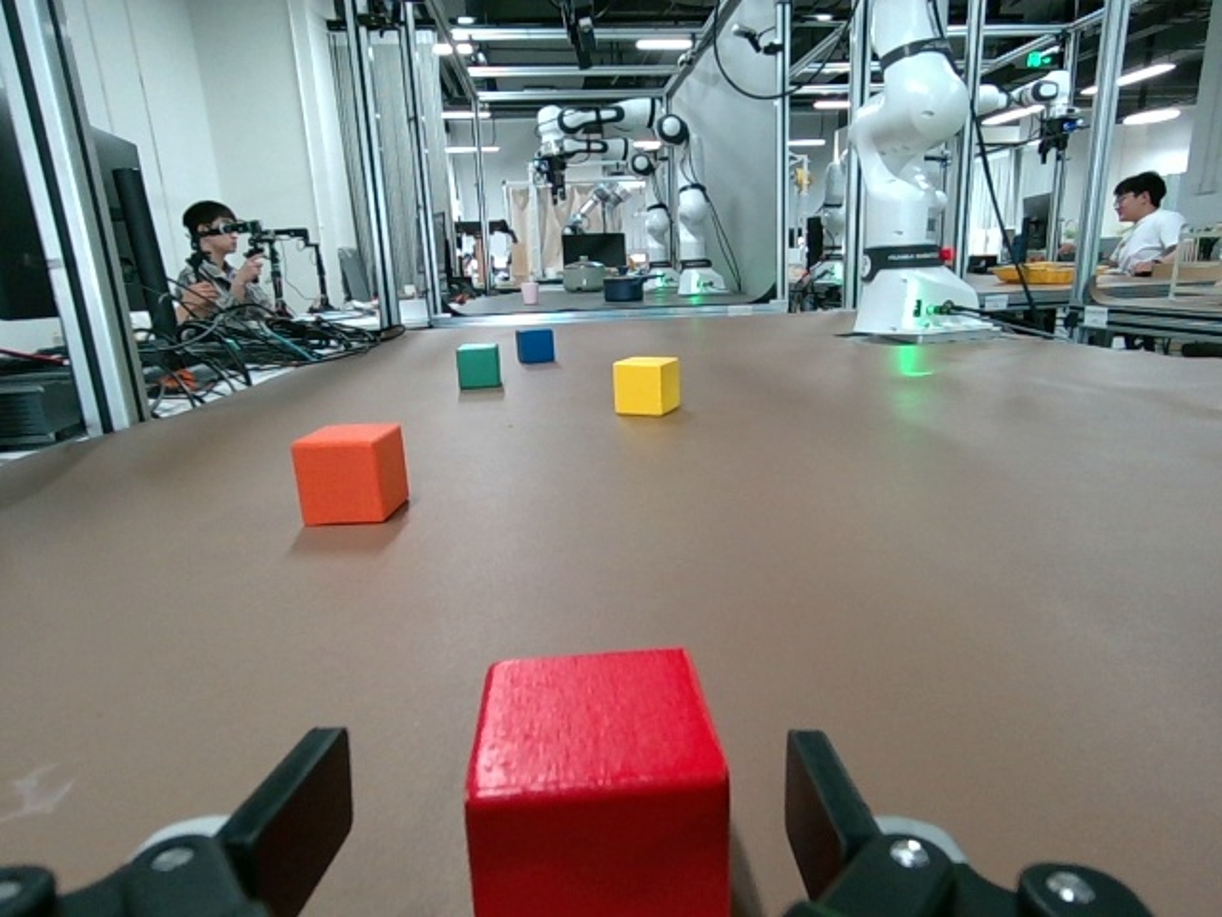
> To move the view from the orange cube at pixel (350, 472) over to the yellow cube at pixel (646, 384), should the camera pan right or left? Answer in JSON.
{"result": "right"}
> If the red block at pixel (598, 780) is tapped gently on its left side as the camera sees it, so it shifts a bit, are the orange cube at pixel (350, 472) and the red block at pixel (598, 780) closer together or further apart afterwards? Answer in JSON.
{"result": "further apart"}
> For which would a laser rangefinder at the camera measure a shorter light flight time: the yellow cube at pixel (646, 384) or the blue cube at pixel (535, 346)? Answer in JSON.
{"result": "the yellow cube"}
